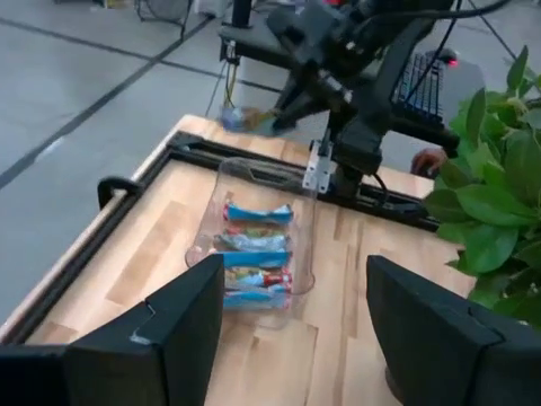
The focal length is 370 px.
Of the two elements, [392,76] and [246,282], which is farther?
[392,76]

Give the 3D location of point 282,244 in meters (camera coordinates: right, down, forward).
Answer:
(0.019, 0.068, 0.606)

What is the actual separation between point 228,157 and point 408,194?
0.399m

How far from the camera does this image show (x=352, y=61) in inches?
15.16

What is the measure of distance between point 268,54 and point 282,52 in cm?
3.6

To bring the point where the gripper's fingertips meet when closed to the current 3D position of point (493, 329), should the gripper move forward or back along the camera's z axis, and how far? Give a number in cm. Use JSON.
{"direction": "back", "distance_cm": 4.6}

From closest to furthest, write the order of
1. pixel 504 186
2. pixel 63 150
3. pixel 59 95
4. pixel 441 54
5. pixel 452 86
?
pixel 504 186
pixel 452 86
pixel 441 54
pixel 63 150
pixel 59 95

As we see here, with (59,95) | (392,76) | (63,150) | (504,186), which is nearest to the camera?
(504,186)

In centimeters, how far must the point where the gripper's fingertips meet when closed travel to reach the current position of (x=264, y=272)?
45.5

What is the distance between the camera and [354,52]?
0.373 meters

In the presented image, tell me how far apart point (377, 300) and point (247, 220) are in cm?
55.3

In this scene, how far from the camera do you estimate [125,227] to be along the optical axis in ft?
2.009

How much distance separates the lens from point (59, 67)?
2.716 meters

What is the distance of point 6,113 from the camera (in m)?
2.212

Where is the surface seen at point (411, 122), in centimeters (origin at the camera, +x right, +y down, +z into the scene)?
(34.7, -19.8, 90.6)

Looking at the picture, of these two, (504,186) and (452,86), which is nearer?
(504,186)

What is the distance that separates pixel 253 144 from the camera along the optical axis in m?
0.845

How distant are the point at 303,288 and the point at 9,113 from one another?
2.443 m

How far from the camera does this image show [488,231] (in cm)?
24.1

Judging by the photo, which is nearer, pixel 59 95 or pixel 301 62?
pixel 301 62

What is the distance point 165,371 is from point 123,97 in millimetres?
2795

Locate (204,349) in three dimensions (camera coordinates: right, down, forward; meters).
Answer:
(-0.015, 0.033, 0.083)

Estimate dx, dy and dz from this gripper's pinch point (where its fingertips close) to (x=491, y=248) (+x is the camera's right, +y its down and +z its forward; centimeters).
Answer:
(13.7, 1.0, 13.0)

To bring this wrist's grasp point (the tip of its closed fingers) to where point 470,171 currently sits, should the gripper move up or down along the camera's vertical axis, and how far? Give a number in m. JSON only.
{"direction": "up", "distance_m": 0.041}

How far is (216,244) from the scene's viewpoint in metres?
0.597

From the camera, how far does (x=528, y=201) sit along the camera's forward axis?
20.7 centimetres

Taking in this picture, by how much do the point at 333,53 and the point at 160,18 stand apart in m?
3.781
